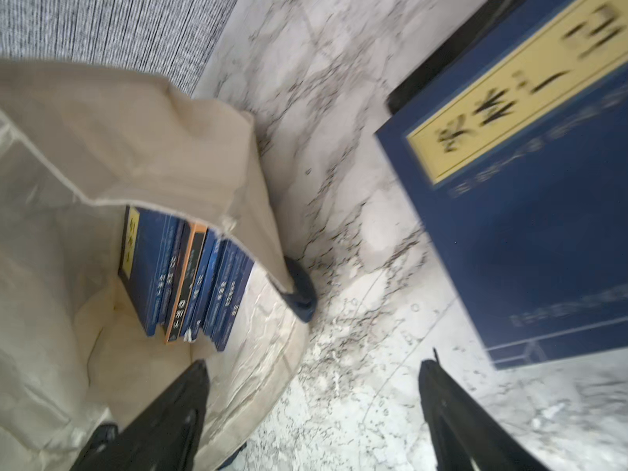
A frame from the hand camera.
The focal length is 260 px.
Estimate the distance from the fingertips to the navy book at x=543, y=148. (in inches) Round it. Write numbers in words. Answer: five inches
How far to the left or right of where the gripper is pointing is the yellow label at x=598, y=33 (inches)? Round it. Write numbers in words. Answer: four inches right
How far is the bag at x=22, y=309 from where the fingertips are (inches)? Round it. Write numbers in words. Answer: eleven inches
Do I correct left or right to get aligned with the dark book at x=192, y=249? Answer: left
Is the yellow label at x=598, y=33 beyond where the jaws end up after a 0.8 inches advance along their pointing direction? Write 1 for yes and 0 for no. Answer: 1
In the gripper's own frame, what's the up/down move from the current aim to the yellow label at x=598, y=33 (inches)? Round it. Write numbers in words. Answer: four inches up
